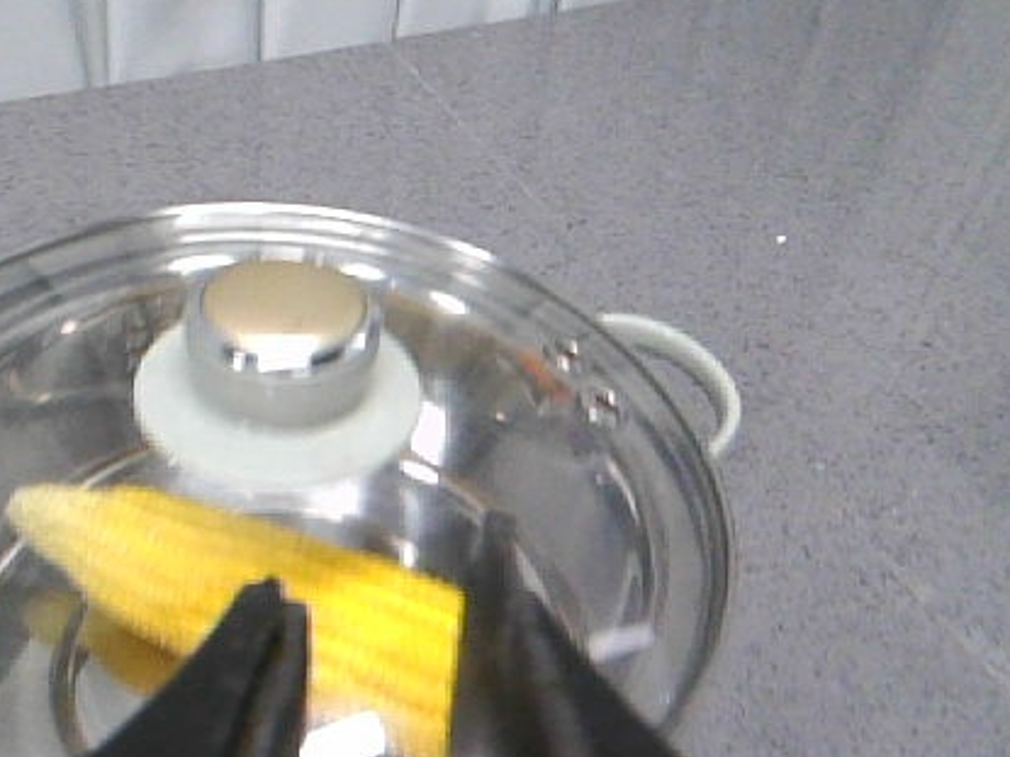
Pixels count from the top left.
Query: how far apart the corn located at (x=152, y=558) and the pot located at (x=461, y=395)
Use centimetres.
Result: 11.2 cm
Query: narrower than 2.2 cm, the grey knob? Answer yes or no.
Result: no
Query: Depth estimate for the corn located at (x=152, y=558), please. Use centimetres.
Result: 35.6 cm
